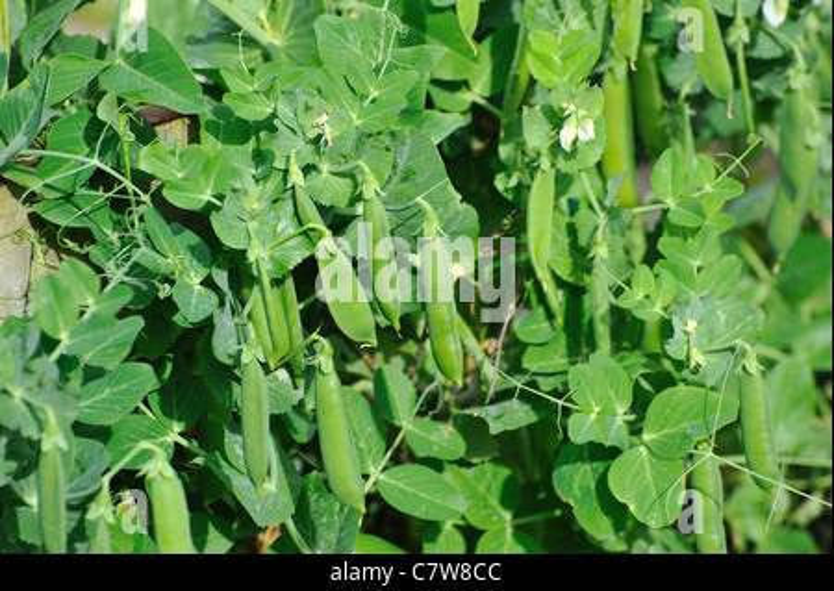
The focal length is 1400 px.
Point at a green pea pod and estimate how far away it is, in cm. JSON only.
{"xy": [440, 302], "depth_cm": 65.1}
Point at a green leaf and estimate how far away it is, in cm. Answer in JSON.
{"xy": [154, 76], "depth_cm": 67.7}
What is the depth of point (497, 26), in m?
0.797
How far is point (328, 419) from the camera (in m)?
0.632
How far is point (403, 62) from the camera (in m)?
0.693
